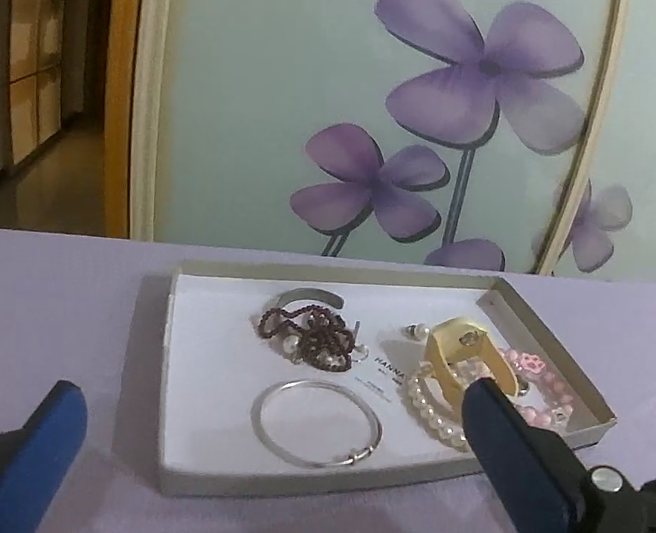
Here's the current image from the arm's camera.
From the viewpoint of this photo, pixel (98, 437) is 21.3 cm away.
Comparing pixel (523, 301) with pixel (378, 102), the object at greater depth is pixel (378, 102).
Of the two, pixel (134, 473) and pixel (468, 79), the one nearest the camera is pixel (134, 473).
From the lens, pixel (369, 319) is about 36.3 cm away.
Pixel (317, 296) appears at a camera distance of 36.9 cm.
